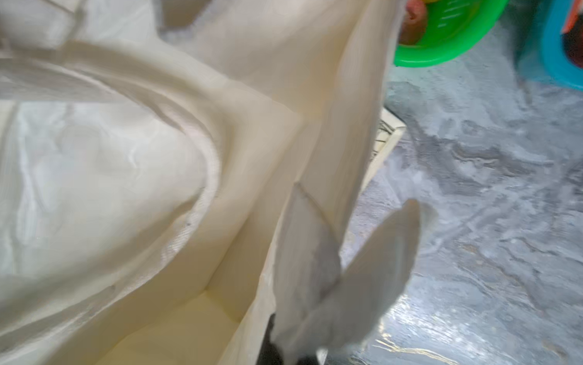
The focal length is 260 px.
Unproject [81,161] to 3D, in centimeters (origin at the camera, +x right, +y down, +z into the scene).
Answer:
(-12.8, -1.2, 15.8)

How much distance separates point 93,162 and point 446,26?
0.30 metres

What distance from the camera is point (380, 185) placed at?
327 millimetres

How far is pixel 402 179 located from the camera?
321 mm

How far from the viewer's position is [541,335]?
302 mm

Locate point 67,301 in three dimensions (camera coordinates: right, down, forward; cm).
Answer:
(-15.0, 7.5, 17.3)

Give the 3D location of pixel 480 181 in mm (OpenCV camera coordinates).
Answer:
(220, -1, 303)

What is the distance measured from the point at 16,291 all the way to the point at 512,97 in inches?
17.98

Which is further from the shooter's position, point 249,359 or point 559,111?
point 559,111

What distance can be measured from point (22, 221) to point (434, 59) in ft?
1.00

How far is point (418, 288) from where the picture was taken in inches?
12.87

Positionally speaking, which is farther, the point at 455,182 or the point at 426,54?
the point at 455,182

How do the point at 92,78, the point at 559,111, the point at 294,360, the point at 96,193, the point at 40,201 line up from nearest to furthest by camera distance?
the point at 294,360, the point at 92,78, the point at 40,201, the point at 96,193, the point at 559,111

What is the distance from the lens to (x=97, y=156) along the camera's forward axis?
0.536 ft

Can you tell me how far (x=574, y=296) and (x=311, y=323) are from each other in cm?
38.7

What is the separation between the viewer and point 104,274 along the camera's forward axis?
19.2 cm

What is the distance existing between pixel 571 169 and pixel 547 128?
0.160 feet

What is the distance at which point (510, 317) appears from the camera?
12.12 inches

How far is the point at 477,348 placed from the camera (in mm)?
318

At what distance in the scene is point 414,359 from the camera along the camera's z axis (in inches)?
13.17

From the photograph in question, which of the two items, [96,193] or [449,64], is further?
[449,64]

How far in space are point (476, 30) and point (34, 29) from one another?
0.916ft

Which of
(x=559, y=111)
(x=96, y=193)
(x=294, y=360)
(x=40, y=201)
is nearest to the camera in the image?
(x=294, y=360)
